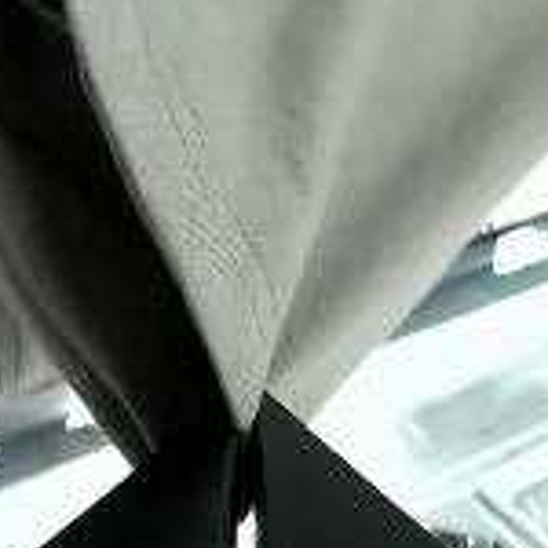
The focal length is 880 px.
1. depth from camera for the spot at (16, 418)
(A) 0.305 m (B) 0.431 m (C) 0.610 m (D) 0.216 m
A
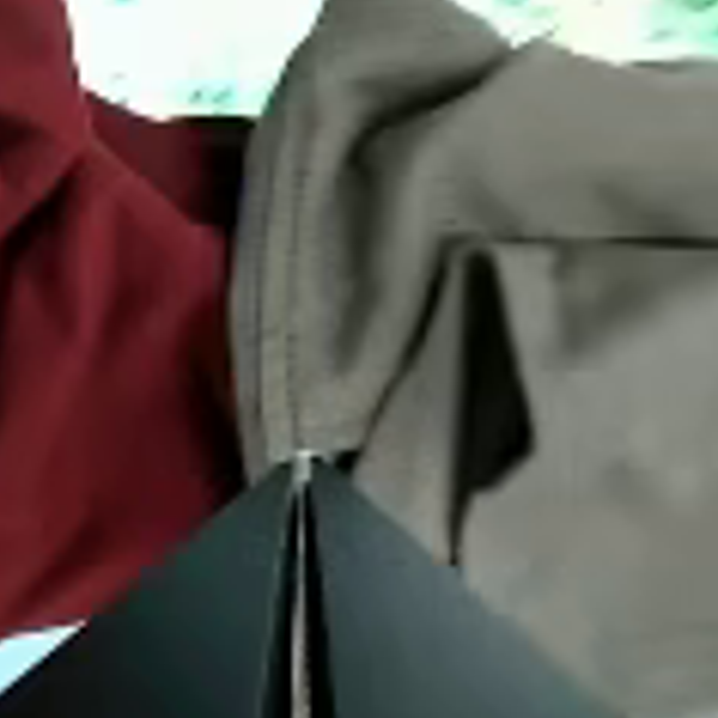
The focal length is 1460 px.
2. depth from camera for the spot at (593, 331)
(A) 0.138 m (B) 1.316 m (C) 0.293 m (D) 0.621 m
C
